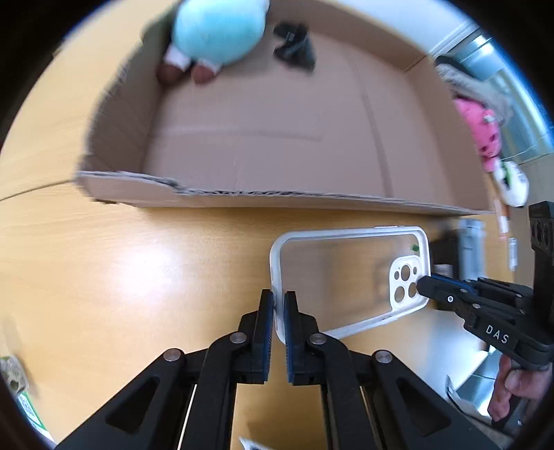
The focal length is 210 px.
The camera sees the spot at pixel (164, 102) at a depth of 0.191 m.
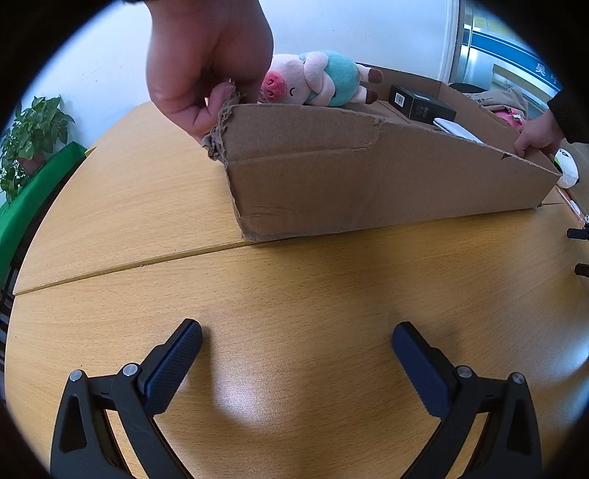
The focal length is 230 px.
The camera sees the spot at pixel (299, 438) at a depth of 0.082 m.
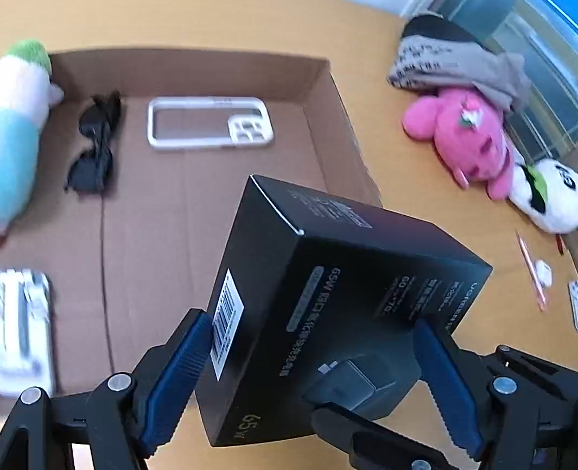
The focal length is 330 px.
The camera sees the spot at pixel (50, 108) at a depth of 0.302 m.
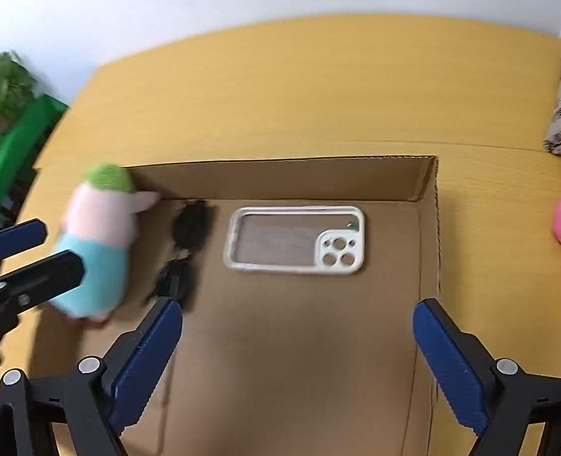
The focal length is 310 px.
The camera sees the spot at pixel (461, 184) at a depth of 0.328 m.
